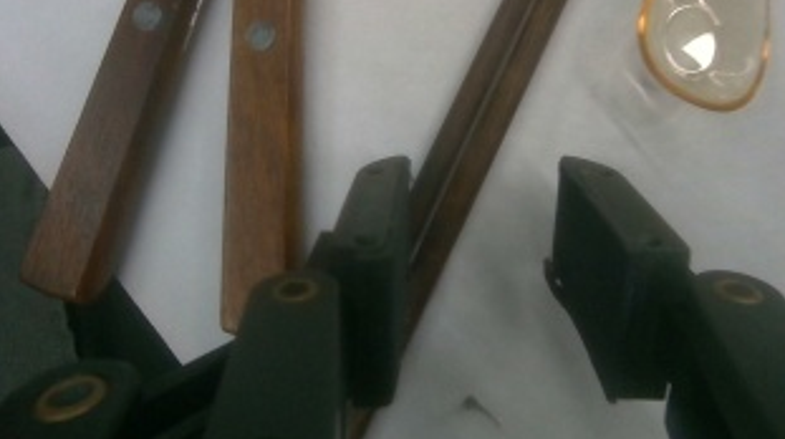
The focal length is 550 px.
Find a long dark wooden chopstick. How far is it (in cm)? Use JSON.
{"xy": [488, 99], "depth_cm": 11.9}
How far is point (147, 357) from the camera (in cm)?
18.0
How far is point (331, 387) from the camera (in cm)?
5.3
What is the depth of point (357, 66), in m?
0.121
